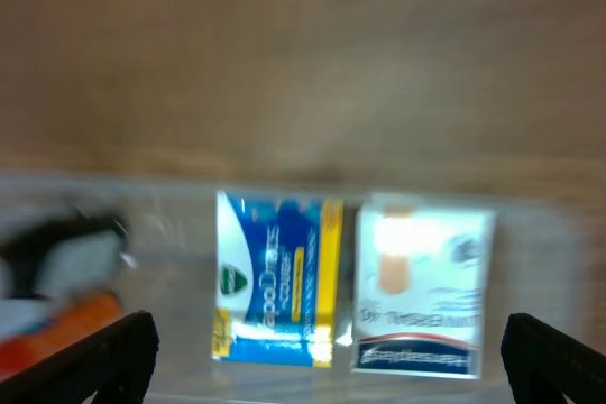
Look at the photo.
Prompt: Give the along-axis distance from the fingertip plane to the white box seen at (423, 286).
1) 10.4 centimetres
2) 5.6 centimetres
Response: 1) 10.4 centimetres

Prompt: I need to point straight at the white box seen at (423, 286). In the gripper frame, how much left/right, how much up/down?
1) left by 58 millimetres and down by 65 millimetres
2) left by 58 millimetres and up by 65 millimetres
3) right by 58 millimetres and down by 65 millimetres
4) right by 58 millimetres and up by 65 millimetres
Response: 3) right by 58 millimetres and down by 65 millimetres

